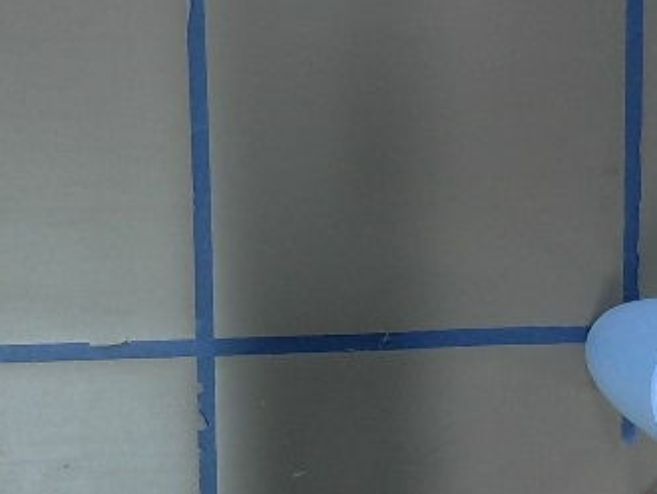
At what distance from the camera does the spot at pixel (192, 138) appear?
Answer:
0.502 m
Please determine how far apart the spot at pixel (192, 138) and the spot at pixel (200, 349) are.
Answer:
0.118 m
What's the depth of the spot at pixel (108, 441) in this frame?
Answer:
0.510 m
Report the depth value at the spot at pixel (158, 192).
Answer:
0.502 m
